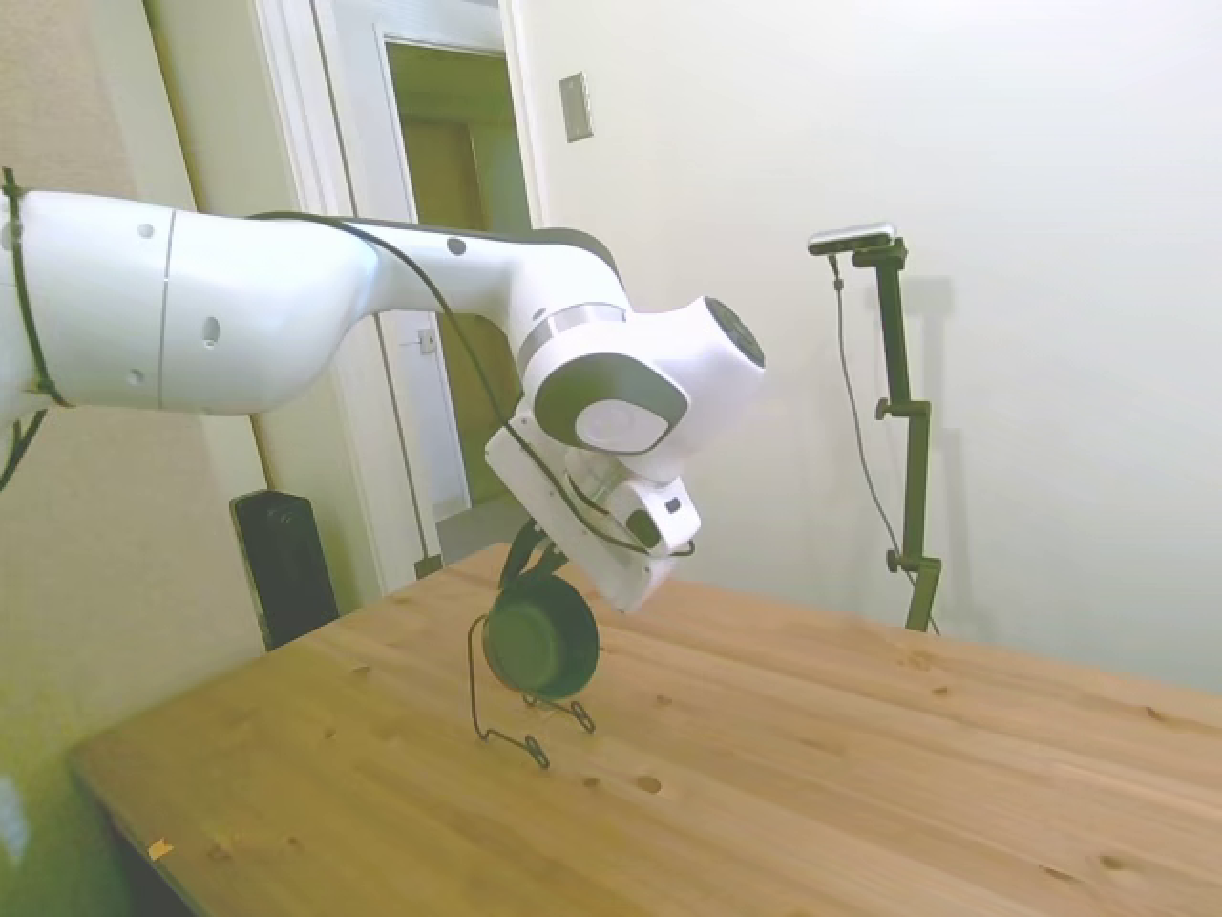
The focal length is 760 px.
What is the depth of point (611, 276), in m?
0.56
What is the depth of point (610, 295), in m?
0.53
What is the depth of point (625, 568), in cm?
63.5
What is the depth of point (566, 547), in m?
0.66
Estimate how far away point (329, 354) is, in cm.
44.9
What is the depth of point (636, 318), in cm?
51.6
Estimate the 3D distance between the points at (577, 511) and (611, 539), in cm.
3.9
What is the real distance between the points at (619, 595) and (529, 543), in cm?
10.2
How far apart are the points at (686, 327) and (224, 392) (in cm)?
28.8
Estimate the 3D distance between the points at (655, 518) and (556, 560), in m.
0.13
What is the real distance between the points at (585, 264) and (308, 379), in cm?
21.2
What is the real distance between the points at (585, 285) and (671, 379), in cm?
8.9
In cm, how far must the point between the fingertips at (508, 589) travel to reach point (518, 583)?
2.8
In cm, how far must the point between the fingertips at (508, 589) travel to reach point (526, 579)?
3.9
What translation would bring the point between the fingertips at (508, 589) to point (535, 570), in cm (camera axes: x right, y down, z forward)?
3.0, -2.4, -3.9
